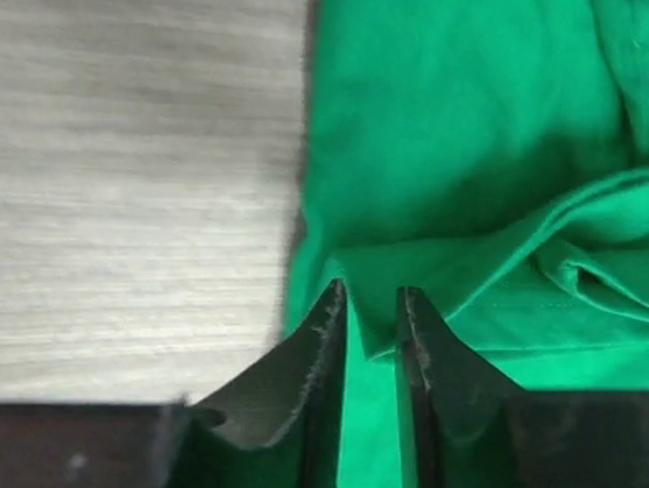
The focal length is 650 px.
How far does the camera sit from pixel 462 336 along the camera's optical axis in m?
0.18

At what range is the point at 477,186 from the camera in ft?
0.62

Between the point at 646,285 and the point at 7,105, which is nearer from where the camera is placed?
the point at 7,105

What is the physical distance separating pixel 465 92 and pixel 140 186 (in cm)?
9.0

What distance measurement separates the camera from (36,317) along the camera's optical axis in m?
0.18

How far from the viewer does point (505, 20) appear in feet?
0.54

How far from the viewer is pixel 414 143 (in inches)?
6.95

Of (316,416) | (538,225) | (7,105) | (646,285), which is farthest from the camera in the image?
(646,285)

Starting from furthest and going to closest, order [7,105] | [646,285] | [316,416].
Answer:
1. [646,285]
2. [7,105]
3. [316,416]

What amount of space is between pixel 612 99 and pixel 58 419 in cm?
18.7

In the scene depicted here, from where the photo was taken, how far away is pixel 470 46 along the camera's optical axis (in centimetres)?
16.7

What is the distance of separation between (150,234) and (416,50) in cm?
8.6

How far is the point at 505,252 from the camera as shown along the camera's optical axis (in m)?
0.17

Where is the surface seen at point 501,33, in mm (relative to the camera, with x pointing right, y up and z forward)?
(48, 57, 167)

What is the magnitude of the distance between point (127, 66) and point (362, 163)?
0.208 feet

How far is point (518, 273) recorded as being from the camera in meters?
0.18

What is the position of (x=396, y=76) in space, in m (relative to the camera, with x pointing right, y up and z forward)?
(0.019, 0.044, 0.166)

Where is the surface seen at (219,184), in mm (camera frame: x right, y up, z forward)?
(-28, 16, 175)

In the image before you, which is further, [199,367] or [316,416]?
[199,367]

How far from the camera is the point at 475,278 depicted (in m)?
0.17

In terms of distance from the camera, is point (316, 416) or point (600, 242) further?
point (600, 242)

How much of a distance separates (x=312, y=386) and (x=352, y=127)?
0.324ft

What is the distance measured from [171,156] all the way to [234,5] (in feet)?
0.14
